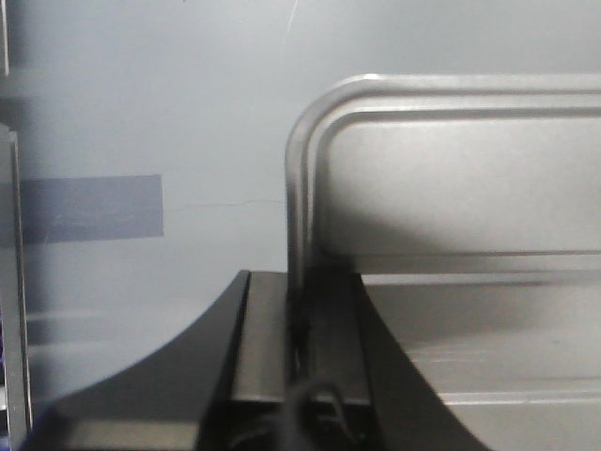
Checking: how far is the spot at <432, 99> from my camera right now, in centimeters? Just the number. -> 10.7
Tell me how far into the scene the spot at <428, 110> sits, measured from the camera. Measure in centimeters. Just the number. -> 10.7
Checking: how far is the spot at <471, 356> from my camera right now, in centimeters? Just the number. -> 14.7
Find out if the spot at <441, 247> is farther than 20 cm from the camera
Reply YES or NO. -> NO
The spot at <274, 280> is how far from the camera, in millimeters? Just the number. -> 117
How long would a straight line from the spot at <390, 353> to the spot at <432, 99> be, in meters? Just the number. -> 0.058
